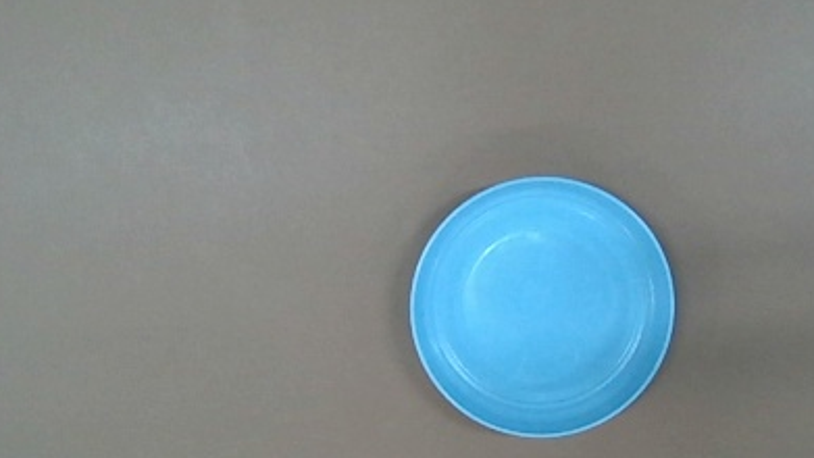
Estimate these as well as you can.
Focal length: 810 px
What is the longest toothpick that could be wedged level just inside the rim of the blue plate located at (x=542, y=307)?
Around 18.7 centimetres
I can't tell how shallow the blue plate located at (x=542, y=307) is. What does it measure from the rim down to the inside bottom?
Around 2.1 centimetres
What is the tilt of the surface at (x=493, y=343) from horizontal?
Around 2°
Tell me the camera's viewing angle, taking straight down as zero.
Around 5°
